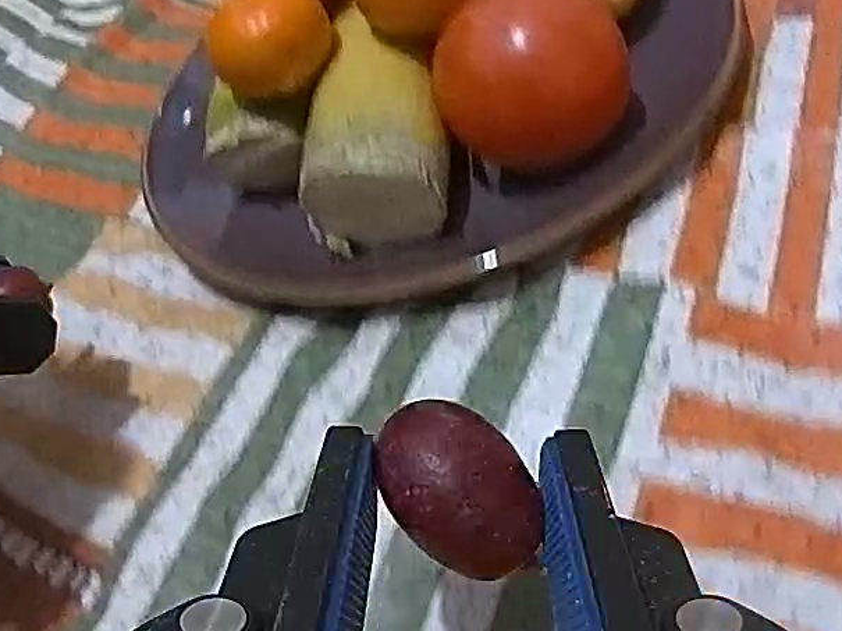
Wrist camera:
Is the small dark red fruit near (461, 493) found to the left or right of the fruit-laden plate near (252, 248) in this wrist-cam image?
right
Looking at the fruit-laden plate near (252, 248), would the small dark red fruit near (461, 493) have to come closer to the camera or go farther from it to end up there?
farther
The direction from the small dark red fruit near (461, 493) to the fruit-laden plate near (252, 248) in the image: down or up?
up
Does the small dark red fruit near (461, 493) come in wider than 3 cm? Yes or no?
No.
